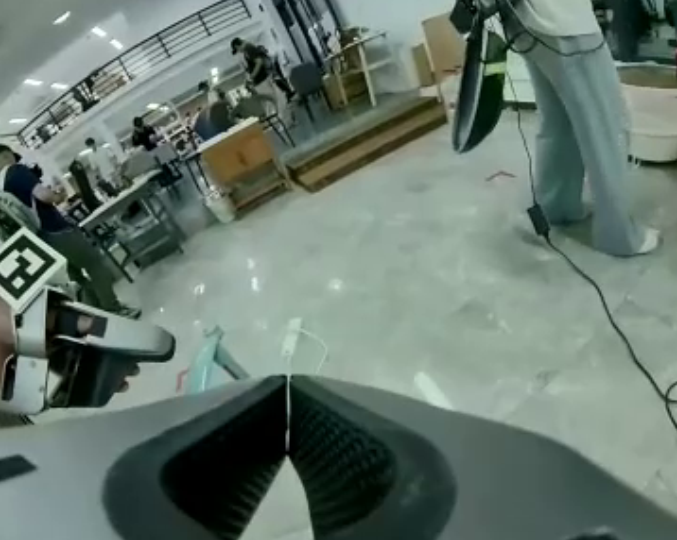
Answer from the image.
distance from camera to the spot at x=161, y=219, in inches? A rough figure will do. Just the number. 95
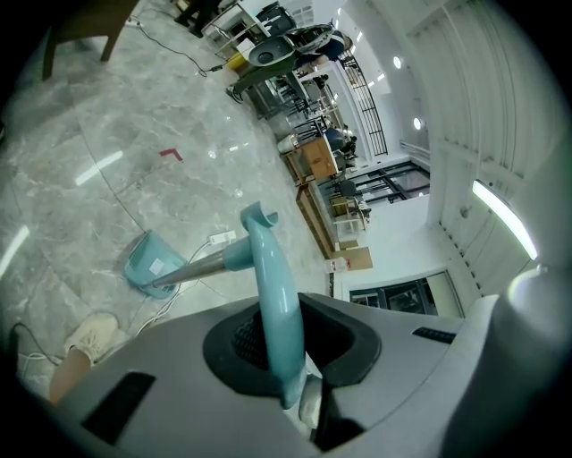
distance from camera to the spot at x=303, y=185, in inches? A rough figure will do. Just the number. 93
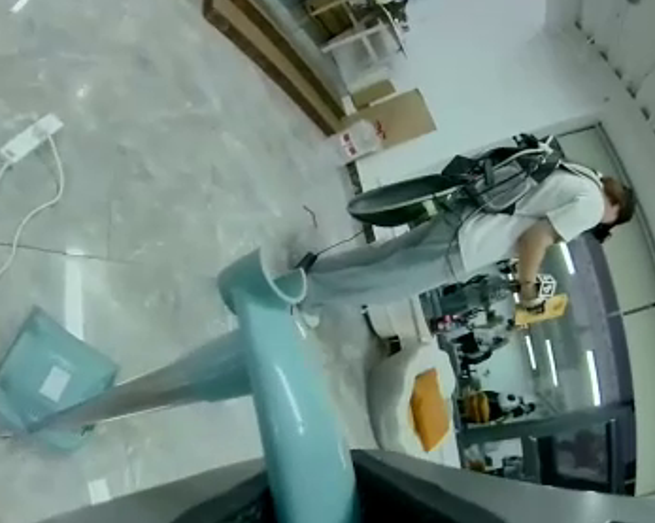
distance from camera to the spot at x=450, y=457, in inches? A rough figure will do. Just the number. 77
